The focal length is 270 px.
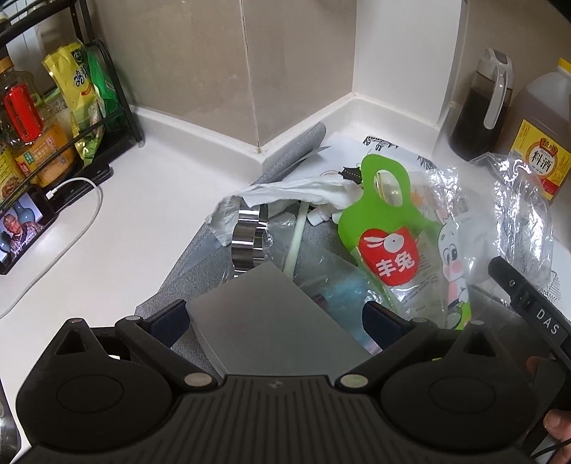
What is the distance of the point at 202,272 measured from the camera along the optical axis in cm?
23.5

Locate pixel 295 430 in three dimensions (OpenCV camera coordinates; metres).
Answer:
(0.004, 0.038, 0.044)

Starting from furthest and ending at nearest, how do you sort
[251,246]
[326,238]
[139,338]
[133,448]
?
[326,238], [251,246], [139,338], [133,448]

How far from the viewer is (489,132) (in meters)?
0.297

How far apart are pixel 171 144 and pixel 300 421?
43.3cm

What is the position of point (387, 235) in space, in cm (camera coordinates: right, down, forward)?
(7.4, -0.3, 16.8)

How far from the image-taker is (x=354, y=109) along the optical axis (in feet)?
1.273

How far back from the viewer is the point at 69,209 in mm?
345

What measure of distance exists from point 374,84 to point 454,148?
182mm

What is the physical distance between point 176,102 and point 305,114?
18.7 centimetres

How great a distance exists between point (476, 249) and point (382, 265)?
0.140m

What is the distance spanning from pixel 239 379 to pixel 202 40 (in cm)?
30.5

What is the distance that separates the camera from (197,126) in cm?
33.6

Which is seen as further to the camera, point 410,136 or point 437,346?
point 410,136

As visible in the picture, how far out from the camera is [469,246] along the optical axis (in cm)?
21.3

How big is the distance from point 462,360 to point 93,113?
508 millimetres

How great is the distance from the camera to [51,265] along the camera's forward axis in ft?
0.904

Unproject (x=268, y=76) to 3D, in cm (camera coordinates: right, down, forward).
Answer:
(-0.8, -17.1, 24.3)

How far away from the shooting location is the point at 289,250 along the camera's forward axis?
243mm

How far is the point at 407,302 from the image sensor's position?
146 mm

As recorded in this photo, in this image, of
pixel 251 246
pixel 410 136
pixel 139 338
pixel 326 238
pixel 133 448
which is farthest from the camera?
pixel 410 136

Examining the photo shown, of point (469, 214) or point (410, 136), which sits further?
point (410, 136)
